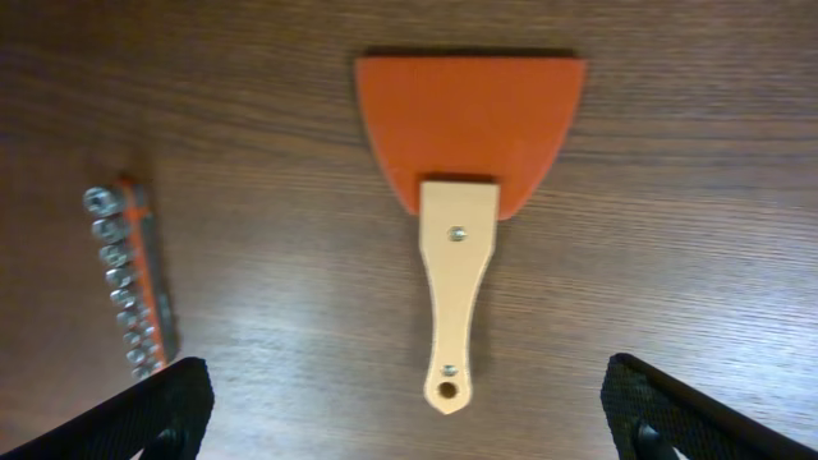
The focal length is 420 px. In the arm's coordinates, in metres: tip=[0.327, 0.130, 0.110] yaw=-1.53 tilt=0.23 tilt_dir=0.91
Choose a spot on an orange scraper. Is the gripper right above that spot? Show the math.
Orange scraper: at (467, 128)
Where the gripper would land: (448, 237)
Gap right in the picture ~ 0.006 m
Gap up in the picture ~ 0.049 m
Picture right, in the arm's axes = (cos(yaw), sin(yaw)) = (cos(-1.53), sin(-1.53)) = (0.041, -0.999)
Picture up, in the arm's axes = (-sin(yaw), cos(yaw)) = (0.999, 0.041)
Move = gap right * picture right + gap up * picture up = 0.006 * (0.041, -0.999) + 0.049 * (0.999, 0.041) = (0.049, -0.004) m
Goal = tip + move = (0.327, 0.130) + (0.049, -0.004) = (0.376, 0.126) m
Distance to move = sqrt(0.049**2 + (-0.004)**2) = 0.049 m
Lined up (within 0.02 m)? 0.049 >= 0.02, so no
